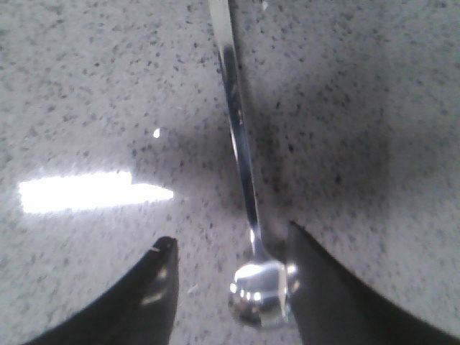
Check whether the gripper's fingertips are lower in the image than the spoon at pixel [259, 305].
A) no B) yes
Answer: A
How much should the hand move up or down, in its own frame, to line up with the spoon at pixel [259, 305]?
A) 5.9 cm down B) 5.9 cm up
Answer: A
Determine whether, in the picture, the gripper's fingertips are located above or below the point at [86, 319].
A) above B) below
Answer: A
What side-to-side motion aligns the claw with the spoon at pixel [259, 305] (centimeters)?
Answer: 1.3 cm right
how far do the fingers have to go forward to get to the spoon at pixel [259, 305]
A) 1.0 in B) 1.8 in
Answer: B
